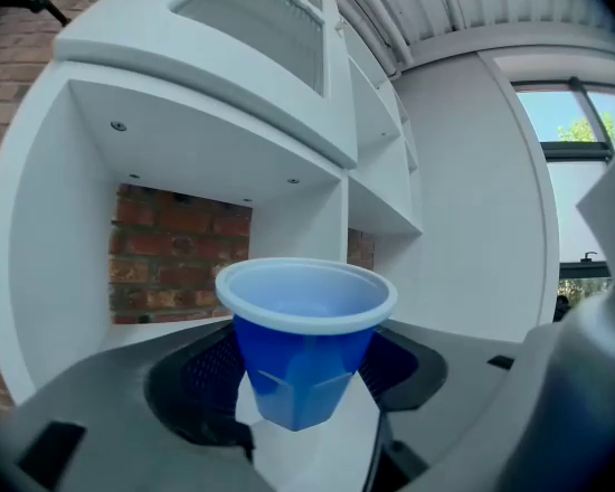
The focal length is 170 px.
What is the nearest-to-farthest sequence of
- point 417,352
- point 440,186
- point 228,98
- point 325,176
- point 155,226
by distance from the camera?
point 417,352, point 228,98, point 325,176, point 155,226, point 440,186

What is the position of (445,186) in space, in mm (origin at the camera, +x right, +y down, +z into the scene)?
(638, -268, 627)

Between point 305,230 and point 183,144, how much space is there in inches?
6.71

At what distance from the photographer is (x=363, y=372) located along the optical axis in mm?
76

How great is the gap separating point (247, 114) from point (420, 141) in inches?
38.76

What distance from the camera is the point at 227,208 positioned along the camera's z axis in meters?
0.40

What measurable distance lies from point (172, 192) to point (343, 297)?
402 millimetres

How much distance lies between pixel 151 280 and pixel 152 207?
0.15 metres

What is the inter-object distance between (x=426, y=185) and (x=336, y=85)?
0.76 metres

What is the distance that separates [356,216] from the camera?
1.523 feet

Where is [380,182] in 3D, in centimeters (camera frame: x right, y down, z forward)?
(26.5, -22.5, 55.7)

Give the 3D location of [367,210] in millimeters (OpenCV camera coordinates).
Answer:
(145, -84, 391)

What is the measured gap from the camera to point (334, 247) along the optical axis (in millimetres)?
194

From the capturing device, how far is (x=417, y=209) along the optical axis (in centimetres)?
70.9

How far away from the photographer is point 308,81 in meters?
0.14

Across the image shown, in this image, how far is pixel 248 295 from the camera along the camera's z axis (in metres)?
0.09

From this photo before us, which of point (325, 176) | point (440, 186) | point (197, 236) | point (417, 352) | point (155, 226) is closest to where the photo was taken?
point (417, 352)

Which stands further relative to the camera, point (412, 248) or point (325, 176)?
point (412, 248)

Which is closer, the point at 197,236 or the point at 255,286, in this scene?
the point at 255,286

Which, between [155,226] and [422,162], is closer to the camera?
[155,226]

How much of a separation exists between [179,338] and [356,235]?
0.90 m

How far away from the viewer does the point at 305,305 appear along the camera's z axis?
0.330 ft

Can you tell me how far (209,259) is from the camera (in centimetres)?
36.9
